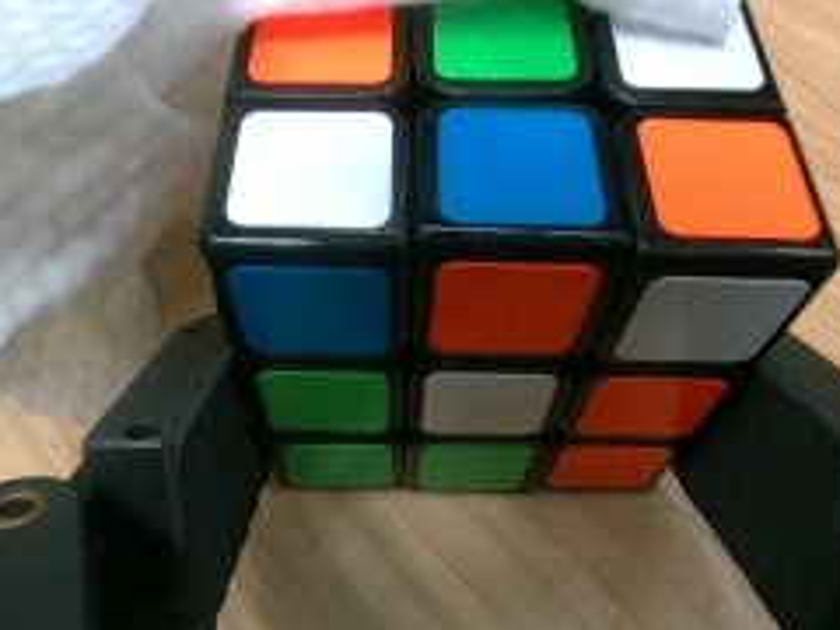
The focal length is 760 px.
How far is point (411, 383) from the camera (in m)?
0.08
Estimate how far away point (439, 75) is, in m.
0.07
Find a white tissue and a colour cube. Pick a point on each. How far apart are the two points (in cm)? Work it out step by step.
White tissue: at (8, 148), depth ≈ 8.5 cm
Colour cube: at (519, 250), depth ≈ 5.9 cm
Difference across the image ≈ 5.5 cm
Depth difference = 8.5 − 5.9 = 2.6 cm
Total distance = √(difference across the image² + depth difference²) = √(5.5² + 2.6²) = 6.1 cm
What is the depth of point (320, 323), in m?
0.07
